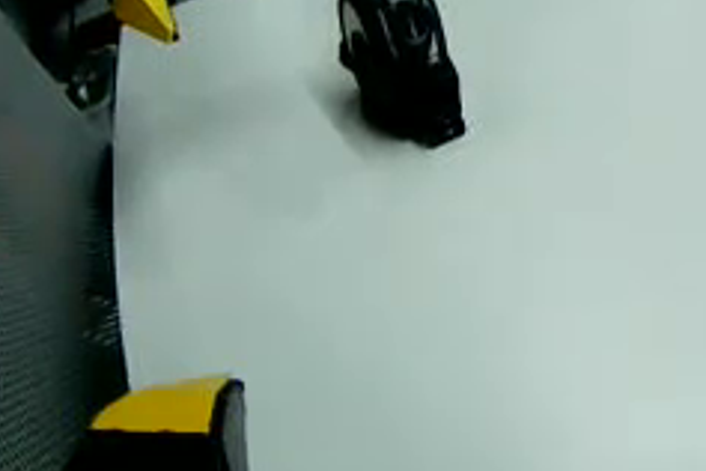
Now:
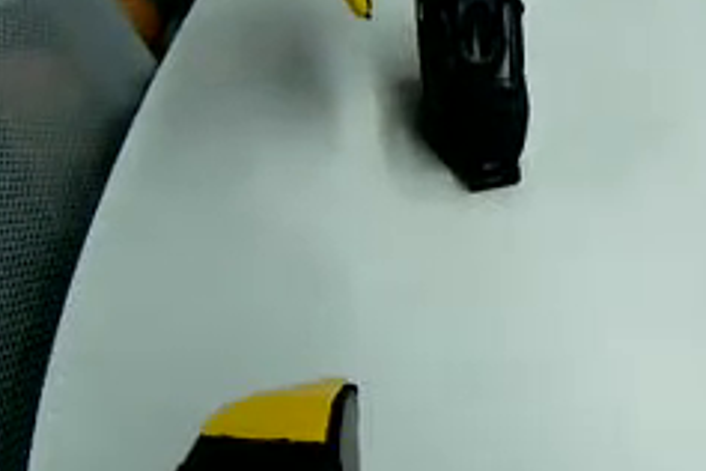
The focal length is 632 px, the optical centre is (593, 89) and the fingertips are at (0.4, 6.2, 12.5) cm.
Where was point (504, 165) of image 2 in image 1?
[455, 119]
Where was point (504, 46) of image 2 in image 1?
[431, 28]
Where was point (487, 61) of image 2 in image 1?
[422, 41]
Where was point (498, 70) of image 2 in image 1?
[430, 48]
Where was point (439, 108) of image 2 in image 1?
[385, 93]
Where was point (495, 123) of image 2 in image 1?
[439, 89]
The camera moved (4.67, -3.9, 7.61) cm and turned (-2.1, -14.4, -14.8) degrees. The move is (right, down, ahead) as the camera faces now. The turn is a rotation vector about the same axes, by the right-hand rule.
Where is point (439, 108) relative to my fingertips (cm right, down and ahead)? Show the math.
Match in image 1: (385, 93)
Lens distortion: small
Corrected for the turn = (385, 93) rotated by (2.1, 14.4, 14.8) degrees = (557, 39)
Shift in x = 557 - 439 = 118 px
Pixels from centre = 557 - 593 = -36 px
Depth = (focal length · move right - pixels from centre · move ahead) / shift = (632 · 4.67 - (-36) · 7.61) / 118 = (2951.44 - (-273.96)) / 118 = 3225.4 / 118 = 27.3 cm
Right of the camera ≈ -6.8 cm
Down from the camera ≈ 0.9 cm
From the fingertips = (right, down, depth) - fingertips = (-6.8, 0.9, 27.3) - (0.4, 6.2, 12.5) = (-7.2, -5.3, 14.8) cm
Would the fingertips close on that exact spot? no
